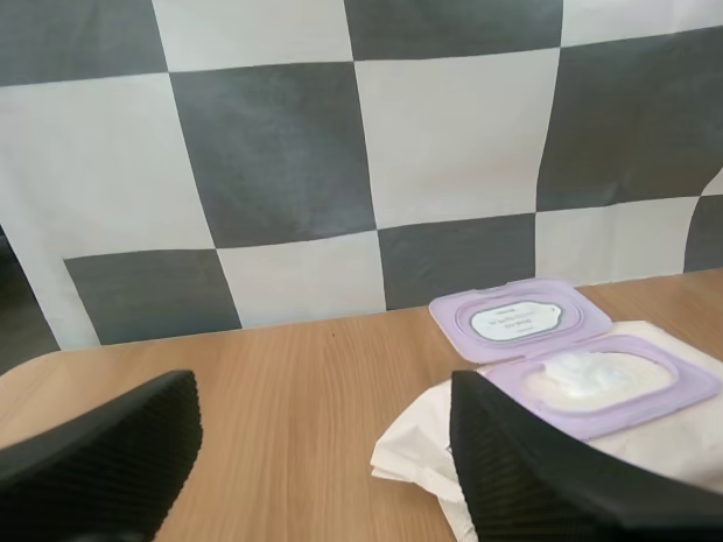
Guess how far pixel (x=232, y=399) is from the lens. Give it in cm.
It's 38 cm away.
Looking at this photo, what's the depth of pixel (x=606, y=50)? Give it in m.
It's 0.33 m away.
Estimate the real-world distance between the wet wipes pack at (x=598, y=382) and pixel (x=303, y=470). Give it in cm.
Roughly 19 cm in a straight line.
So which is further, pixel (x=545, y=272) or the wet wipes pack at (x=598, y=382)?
Pixel (x=545, y=272) lies farther out.
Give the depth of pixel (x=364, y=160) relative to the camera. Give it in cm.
Approximately 41 cm.
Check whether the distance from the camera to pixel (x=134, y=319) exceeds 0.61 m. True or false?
false
